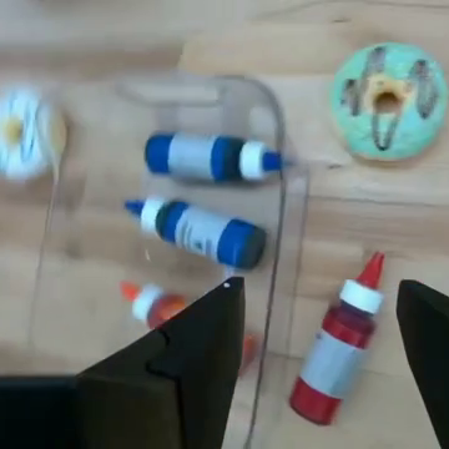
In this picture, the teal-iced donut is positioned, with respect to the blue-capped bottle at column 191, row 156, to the right.
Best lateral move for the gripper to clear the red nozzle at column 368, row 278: left.
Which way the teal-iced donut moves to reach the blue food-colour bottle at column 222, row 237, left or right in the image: left.
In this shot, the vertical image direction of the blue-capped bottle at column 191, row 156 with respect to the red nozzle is up.
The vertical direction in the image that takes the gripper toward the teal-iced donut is up.
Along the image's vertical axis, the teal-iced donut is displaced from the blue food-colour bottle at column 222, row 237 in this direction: up.
